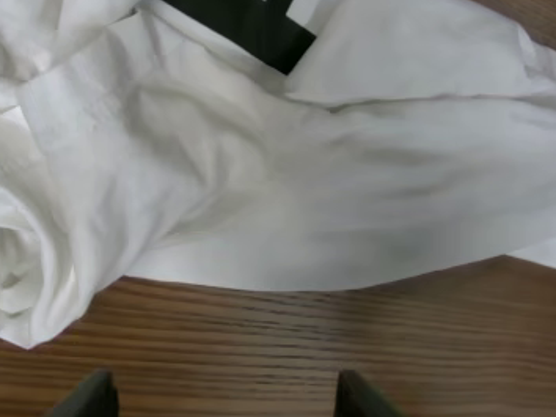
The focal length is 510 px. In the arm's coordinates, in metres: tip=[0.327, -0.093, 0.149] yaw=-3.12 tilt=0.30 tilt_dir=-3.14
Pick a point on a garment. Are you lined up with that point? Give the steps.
Garment: pixel (269, 123)
Going straight down, the gripper lands at: (140, 179)
Gap right in the image ≈ 0.062 m
Gap up in the image ≈ 0.008 m
Image right, in the arm's axes = (cos(yaw), sin(yaw)) = (cos(-3.12), sin(-3.12)) = (-1.000, -0.022)
Image up, in the arm's axes = (-sin(yaw), cos(yaw)) = (0.022, -1.000)
Move = gap right × image right + gap up × image up = 0.062 × (-1.000, -0.022) + 0.008 × (0.022, -1.000) = (-0.062, -0.009) m
Goal = tip + move = (0.327, -0.093) + (-0.062, -0.009) = (0.265, -0.102) m
Distance to move = √((-0.062)² + (-0.009)²) = 0.063 m
Lined up (within 0.02 m)? 0.063 ≥ 0.02, so no
